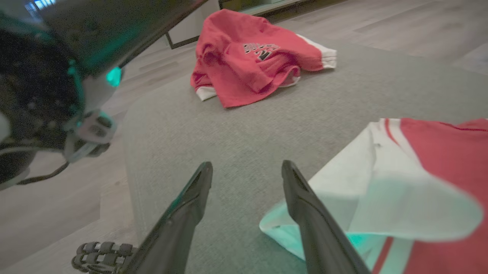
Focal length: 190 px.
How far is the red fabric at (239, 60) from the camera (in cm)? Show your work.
Actual span ≈ 15.3 cm
Edge pixels: (195, 51), (298, 74)
Apparent span = √((298 − 195)² + (74 − 51)²) = 106 px
Depth = focal length × actual span ÷ apparent span = 190 × 15.3 ÷ 106 = 27.4 cm
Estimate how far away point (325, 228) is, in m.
0.068
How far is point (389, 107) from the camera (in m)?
0.212
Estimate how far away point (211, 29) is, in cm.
25.6
